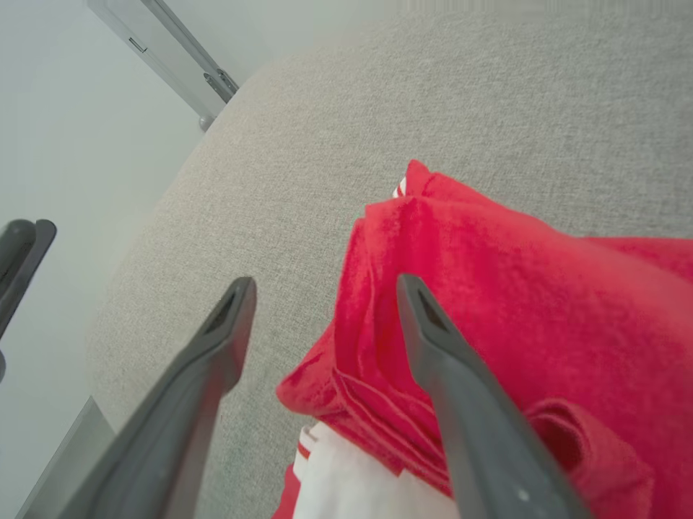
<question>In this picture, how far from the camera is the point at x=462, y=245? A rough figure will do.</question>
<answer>Looks like 127 mm.</answer>
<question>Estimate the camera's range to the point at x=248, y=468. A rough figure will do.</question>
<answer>That's 189 mm.</answer>
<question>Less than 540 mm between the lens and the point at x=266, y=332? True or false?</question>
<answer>True</answer>
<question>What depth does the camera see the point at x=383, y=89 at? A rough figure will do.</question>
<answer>That's 276 mm.</answer>
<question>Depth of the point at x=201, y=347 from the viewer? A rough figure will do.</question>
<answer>That's 77 mm.</answer>
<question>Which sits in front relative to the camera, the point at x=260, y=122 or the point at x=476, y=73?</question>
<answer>Pretty sure it's the point at x=476, y=73.</answer>
